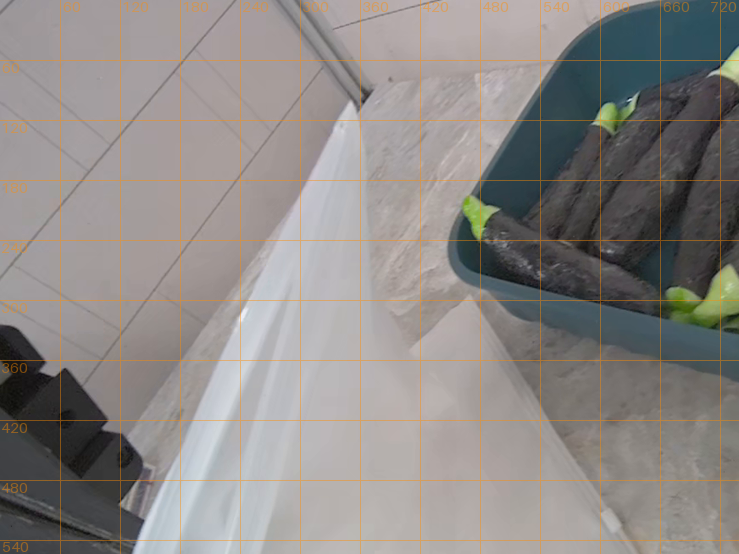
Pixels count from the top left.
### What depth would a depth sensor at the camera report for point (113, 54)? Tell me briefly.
Roughly 77.3 cm.

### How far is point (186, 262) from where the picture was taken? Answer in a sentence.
The depth is 83.0 cm.

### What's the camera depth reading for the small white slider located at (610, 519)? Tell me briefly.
28.2 cm or so.

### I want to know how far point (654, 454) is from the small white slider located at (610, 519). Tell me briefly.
Close to 4.5 cm.

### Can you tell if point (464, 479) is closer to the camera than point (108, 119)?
yep

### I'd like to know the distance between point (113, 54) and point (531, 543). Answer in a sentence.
They're about 69.8 cm apart.

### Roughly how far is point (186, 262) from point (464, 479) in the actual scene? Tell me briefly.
Close to 55.7 cm.

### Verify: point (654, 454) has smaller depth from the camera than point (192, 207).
yep

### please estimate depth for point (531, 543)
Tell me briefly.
30.6 cm, roughly.

